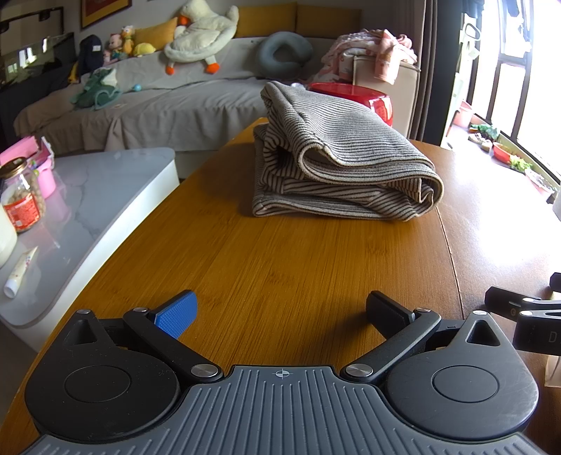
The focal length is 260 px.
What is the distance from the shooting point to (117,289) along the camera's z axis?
0.16 meters

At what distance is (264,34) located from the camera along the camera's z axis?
1.28m

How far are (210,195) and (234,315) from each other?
0.14 m

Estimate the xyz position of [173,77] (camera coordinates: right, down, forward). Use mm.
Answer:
(-709, -1008, 1403)

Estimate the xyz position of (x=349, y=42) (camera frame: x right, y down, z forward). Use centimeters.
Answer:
(24.6, -68.2, 74.4)

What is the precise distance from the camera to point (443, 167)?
317 millimetres

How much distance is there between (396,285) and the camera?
0.546 ft

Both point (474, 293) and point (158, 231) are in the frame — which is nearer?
point (474, 293)

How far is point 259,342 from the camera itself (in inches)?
5.36

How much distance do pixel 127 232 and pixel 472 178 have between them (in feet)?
1.98

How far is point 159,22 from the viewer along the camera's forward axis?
1337 millimetres

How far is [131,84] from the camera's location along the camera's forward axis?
1.46 m

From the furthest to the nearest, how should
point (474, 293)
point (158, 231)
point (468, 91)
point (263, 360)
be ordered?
point (468, 91)
point (158, 231)
point (474, 293)
point (263, 360)

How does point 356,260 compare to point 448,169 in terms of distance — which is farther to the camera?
point 448,169

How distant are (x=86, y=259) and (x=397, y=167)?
0.45 meters

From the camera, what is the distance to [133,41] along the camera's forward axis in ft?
4.61

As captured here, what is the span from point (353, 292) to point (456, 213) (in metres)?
0.17

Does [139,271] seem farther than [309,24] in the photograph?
No

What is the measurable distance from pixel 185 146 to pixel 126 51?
4.513 ft

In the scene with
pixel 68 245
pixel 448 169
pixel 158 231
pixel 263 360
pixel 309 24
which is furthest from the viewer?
pixel 309 24

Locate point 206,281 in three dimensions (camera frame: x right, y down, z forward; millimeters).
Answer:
(-50, 34, 169)

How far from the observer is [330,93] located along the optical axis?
565 mm

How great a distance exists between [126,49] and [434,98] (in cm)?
218.5
